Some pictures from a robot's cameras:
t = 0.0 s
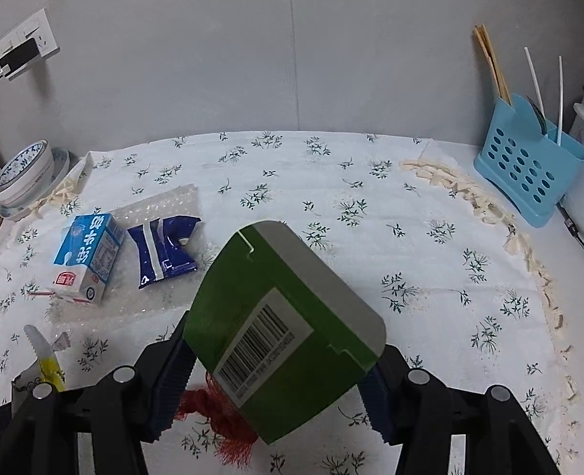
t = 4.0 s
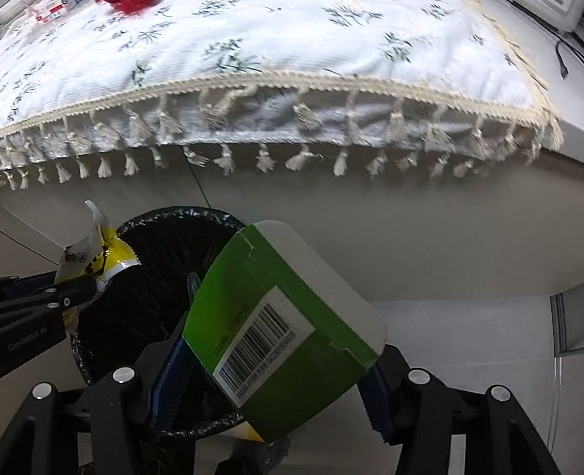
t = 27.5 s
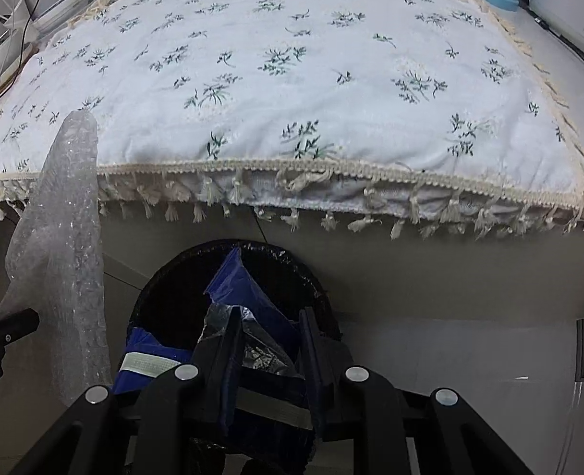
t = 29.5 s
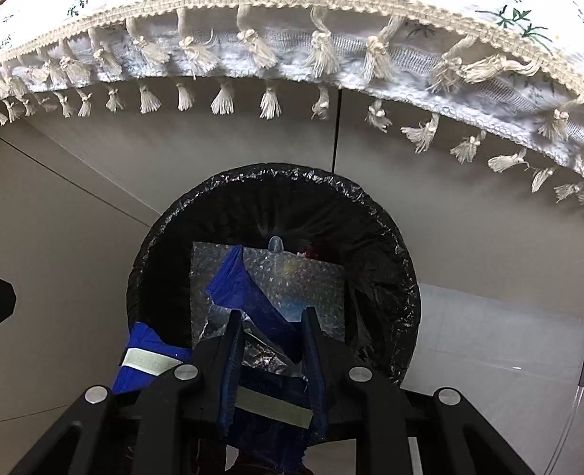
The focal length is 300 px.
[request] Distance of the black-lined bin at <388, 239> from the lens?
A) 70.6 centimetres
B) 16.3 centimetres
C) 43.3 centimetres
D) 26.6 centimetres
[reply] D) 26.6 centimetres
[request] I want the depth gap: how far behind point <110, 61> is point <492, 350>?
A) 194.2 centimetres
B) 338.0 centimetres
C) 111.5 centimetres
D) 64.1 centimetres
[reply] D) 64.1 centimetres
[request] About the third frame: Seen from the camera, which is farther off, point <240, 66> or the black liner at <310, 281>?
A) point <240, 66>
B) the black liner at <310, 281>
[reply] B) the black liner at <310, 281>
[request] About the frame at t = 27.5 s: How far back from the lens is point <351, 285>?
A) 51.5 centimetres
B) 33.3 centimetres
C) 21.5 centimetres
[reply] A) 51.5 centimetres
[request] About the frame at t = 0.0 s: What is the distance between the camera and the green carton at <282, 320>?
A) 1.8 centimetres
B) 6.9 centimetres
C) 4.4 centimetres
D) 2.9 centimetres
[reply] B) 6.9 centimetres
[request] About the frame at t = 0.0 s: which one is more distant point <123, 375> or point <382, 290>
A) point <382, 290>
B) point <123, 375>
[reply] A) point <382, 290>
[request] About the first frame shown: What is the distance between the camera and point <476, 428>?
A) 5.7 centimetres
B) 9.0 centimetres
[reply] A) 5.7 centimetres
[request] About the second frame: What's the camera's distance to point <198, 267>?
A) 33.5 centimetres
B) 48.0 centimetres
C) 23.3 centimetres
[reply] B) 48.0 centimetres
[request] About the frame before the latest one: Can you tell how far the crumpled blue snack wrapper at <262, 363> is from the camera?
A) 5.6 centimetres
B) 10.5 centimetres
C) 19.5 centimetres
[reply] B) 10.5 centimetres
